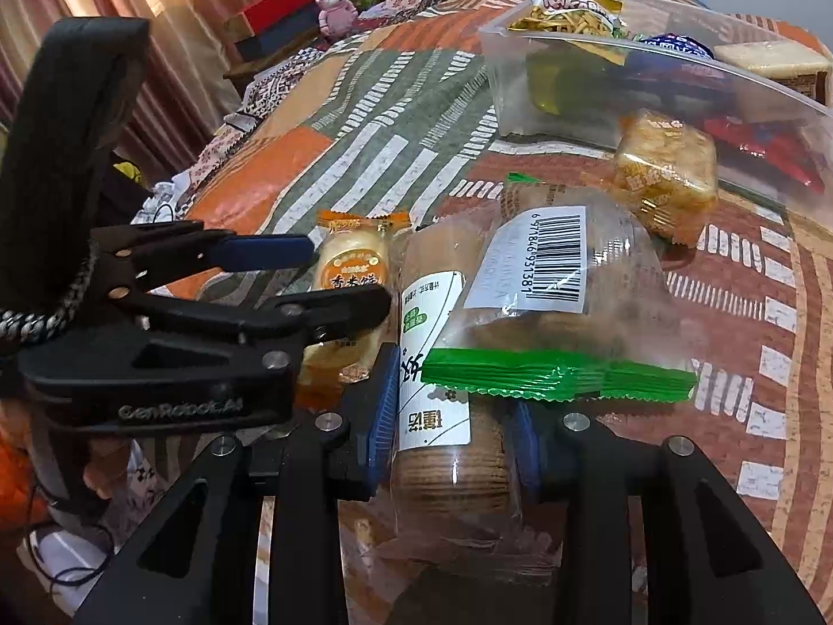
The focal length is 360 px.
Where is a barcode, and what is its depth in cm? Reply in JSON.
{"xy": [559, 244], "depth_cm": 8.1}
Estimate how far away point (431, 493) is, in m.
0.07
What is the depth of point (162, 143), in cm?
113.8
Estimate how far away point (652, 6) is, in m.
0.37
